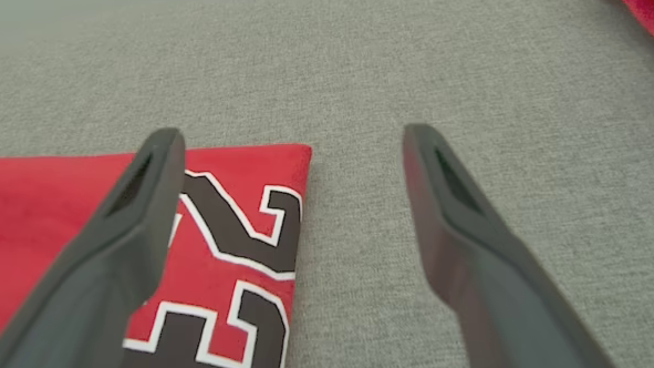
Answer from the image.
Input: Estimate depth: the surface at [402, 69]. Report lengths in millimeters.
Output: Maybe 298 millimeters.
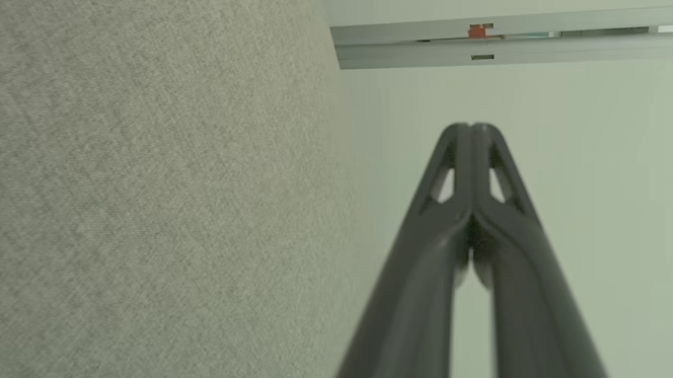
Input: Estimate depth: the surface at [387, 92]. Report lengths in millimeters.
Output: Maybe 800 millimeters.
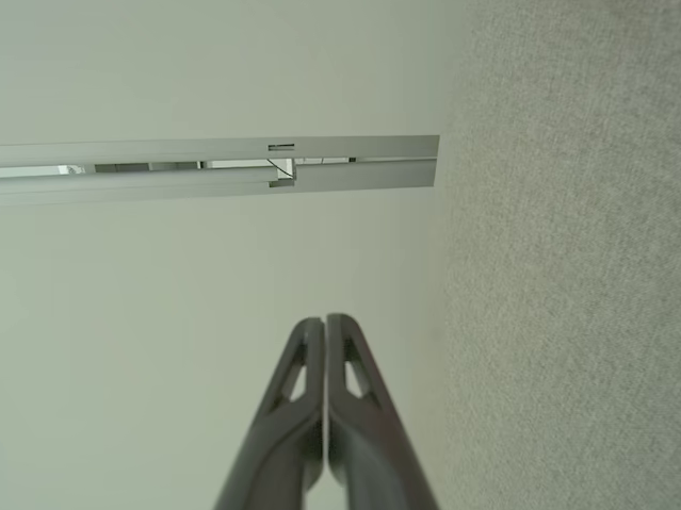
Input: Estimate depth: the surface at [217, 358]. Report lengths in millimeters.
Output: Maybe 883 millimeters.
